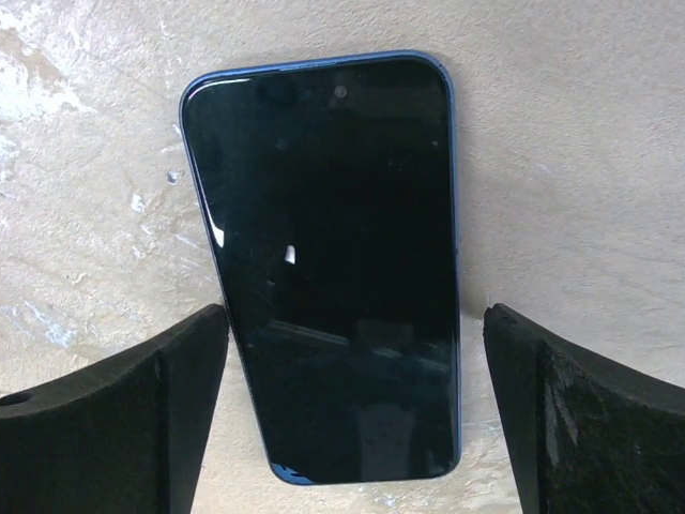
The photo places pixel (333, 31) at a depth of 120 mm.
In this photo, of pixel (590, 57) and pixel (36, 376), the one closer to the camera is pixel (590, 57).
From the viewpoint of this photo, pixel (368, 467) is 170 mm away.
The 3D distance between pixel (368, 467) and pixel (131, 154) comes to 133 mm.
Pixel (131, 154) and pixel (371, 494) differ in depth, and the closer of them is pixel (131, 154).
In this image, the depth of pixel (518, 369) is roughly 116 mm.
